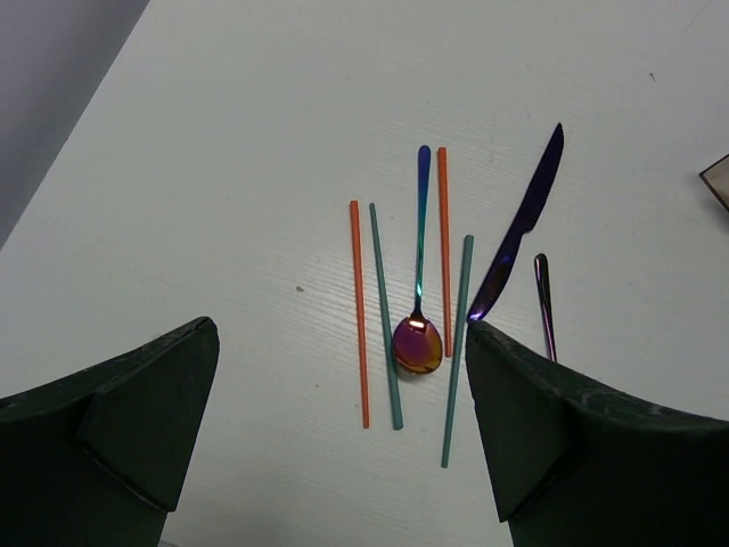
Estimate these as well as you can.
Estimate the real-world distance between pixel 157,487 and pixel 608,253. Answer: Around 0.398 m
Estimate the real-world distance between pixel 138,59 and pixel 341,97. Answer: Around 0.202 m
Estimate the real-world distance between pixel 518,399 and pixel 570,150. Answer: Around 0.385 m
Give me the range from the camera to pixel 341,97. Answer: Around 0.425 m
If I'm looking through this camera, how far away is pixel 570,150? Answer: Around 0.416 m
